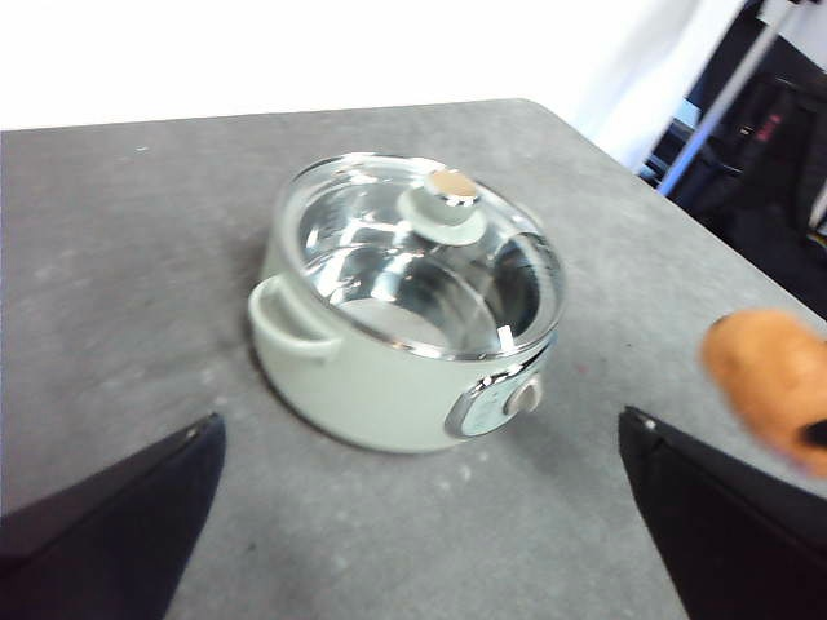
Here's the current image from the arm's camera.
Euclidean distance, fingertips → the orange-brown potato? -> 9.8 inches
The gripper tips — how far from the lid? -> 17.5 inches
